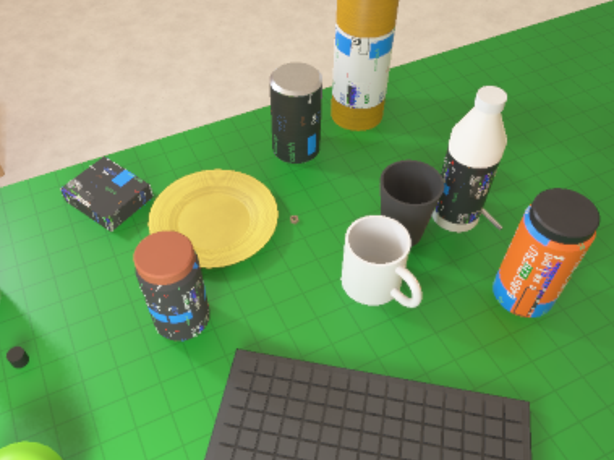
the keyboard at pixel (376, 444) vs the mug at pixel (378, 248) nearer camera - The keyboard
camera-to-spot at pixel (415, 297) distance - 63.4 centimeters
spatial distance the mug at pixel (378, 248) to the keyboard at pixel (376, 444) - 23.1 centimeters
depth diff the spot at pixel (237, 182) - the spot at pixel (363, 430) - 21.1 centimeters
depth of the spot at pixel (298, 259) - 72.4 centimeters
